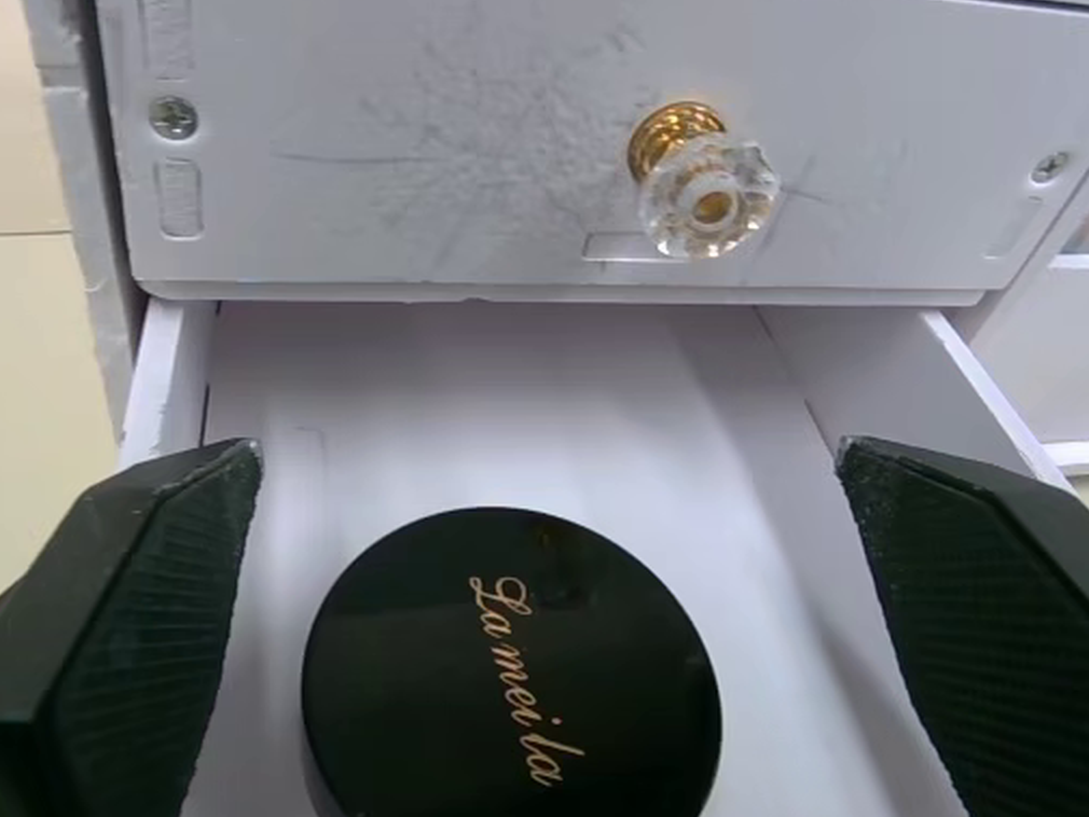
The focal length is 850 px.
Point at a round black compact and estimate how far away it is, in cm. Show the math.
Location: (512, 708)
Opposite edges: (302, 702), (719, 702)
Size in pixels = 719 − 302 = 417 px
Real size ≈ 4.2 cm
Distance from the camera = focal length × real size ÷ size in pixels = 850 × 4.2 ÷ 417 = 8.6 cm
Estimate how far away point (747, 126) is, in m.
0.12
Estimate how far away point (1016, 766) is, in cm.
6.4
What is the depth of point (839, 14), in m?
0.11
